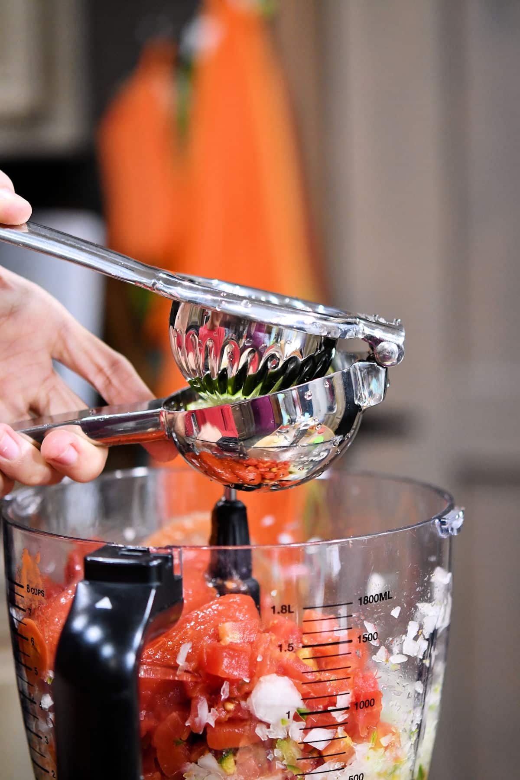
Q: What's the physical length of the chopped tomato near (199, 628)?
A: 1.8 in
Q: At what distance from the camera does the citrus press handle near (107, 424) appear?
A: 17.9 in
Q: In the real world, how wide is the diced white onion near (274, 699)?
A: 0.7 in
